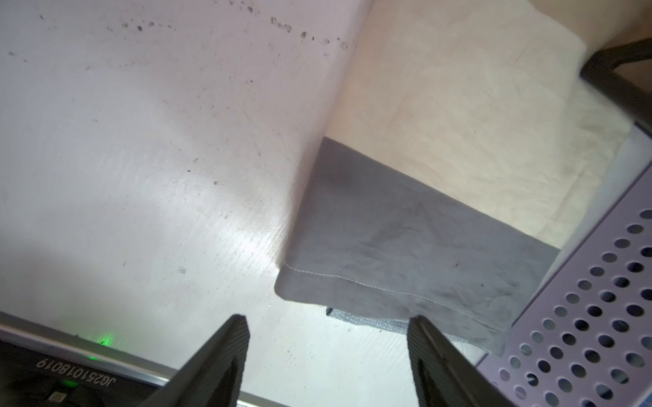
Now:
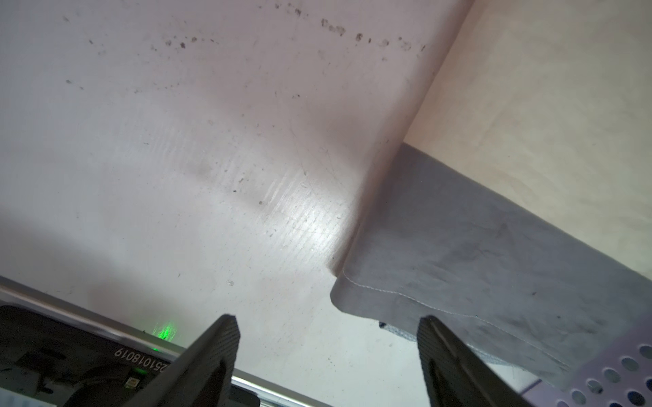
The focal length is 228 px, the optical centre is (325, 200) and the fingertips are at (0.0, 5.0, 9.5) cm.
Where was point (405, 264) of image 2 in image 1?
[340, 247]
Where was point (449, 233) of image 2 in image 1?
[374, 214]
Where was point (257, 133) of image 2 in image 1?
[212, 114]
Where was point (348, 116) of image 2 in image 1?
[297, 102]
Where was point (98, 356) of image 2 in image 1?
[18, 369]
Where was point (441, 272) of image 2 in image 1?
[372, 251]
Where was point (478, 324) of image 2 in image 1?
[416, 301]
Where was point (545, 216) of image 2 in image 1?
[451, 194]
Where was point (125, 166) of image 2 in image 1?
[70, 143]
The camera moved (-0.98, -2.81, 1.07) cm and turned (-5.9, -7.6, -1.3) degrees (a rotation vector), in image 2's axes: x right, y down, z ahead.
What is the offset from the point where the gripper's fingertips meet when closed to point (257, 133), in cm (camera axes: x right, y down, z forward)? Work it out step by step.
Match in image 1: (212, 114)
Lens distortion: small
Corrected for the turn = (212, 114) rotated by (5.9, 7.6, 1.3) degrees = (246, 89)
Disparity in y = 89 − 133 = -44 px
Pixels from centre = 89 − 200 = -111 px
Depth = (focal length × move down − pixels from centre × move ahead) ÷ disparity = (228 × (-2.81) − (-111) × 1.07) ÷ (-44) = (-640.68 − (-118.77)) ÷ (-44) = -521.91 ÷ (-44) = 11.9 cm
Right of the camera ≈ -3.6 cm
Down from the camera ≈ -3.3 cm
Offset = (right, down, depth) − fingertips = (-3.6, -3.3, 11.9) − (0.0, 5.0, 9.5) = (-3.6, -8.3, 2.4) cm
If I closed now, would that point be between the fingertips? no
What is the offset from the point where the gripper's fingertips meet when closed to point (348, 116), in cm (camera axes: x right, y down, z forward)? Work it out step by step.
Match in image 1: (297, 102)
Lens distortion: small
Corrected for the turn = (297, 102) rotated by (5.9, 7.6, 1.3) degrees = (329, 73)
Disparity in y = 73 − 116 = -43 px
Pixels from centre = 73 − 200 = -127 px
Depth = (focal length × move down − pixels from centre × move ahead) ÷ disparity = (228 × (-2.81) − (-127) × 1.07) ÷ (-43) = (-640.68 − (-135.89)) ÷ (-43) = -504.79 ÷ (-43) = 11.7 cm
Right of the camera ≈ 1.1 cm
Down from the camera ≈ -4.0 cm
Offset = (right, down, depth) − fingertips = (1.1, -4.0, 11.7) − (0.0, 5.0, 9.5) = (1.1, -9.0, 2.2) cm
If I closed now, would that point be between the fingertips? no
